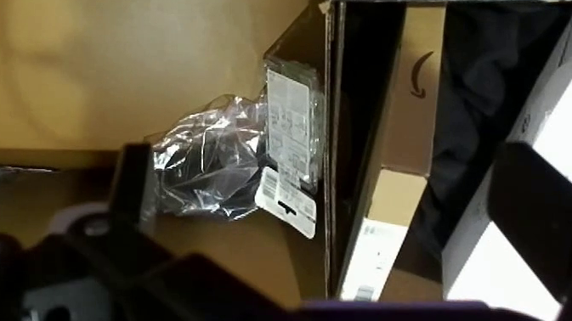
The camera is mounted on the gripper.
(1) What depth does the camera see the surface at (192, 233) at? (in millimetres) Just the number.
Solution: 707
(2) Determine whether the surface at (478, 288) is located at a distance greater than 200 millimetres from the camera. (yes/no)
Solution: yes
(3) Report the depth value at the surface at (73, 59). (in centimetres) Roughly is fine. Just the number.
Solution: 65
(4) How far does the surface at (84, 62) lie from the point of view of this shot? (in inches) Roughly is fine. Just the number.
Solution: 26
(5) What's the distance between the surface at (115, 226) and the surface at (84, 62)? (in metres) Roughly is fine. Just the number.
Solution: 0.58
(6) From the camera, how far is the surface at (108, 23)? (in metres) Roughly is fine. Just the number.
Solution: 0.63
